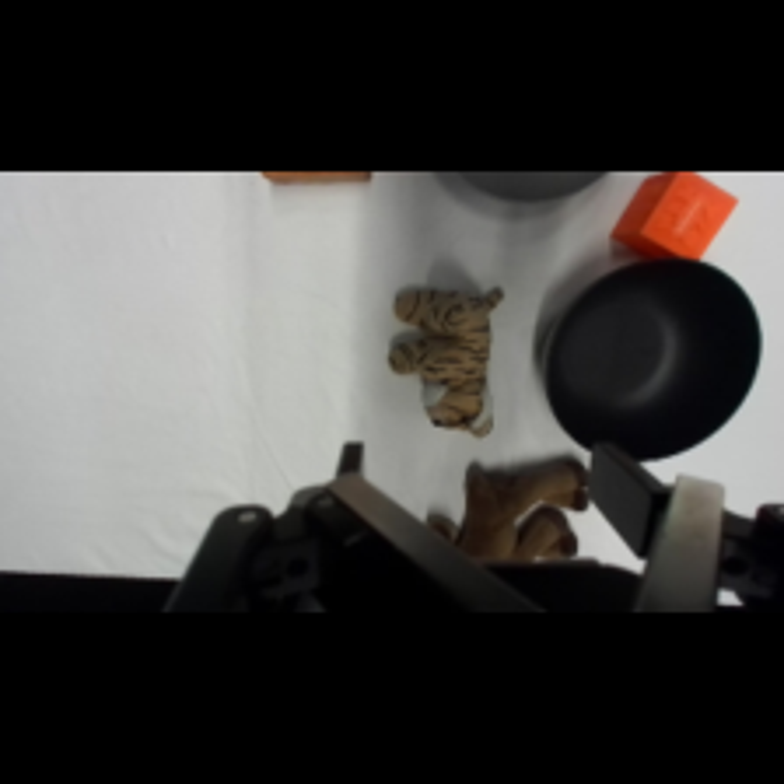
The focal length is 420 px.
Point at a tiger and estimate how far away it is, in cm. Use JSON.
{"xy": [446, 355], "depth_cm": 38.1}
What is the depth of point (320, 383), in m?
0.439
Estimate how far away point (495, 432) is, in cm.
45.3
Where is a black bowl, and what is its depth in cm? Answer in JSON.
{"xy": [652, 362], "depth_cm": 42.6}
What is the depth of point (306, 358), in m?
0.432
